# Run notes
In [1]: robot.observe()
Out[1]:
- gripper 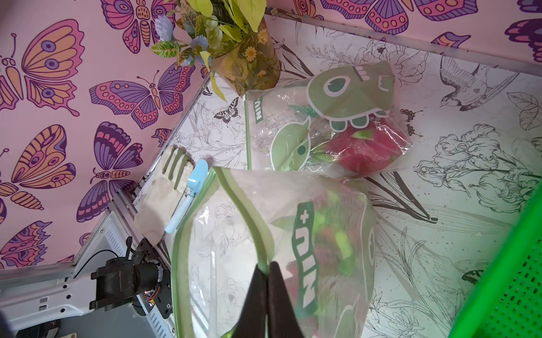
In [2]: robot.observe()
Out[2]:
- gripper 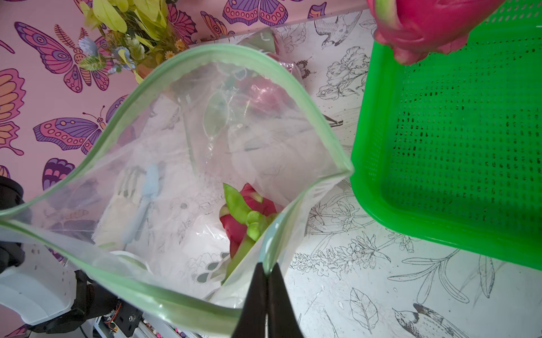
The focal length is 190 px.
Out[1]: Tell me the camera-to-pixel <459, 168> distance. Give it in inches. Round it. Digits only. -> 13
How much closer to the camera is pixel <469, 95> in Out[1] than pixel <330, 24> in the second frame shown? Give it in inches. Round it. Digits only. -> 5
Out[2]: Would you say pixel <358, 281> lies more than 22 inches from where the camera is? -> no
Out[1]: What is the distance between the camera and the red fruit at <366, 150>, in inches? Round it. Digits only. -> 12
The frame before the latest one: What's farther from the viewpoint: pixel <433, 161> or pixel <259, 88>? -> pixel <259, 88>
